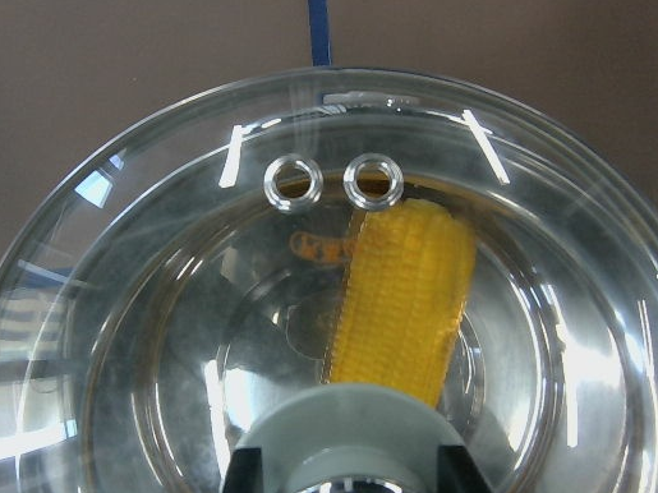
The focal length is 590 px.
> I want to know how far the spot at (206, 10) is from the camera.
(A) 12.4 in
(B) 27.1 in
A
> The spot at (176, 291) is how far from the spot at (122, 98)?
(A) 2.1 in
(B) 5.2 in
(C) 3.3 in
B
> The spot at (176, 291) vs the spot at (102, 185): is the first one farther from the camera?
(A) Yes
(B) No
A
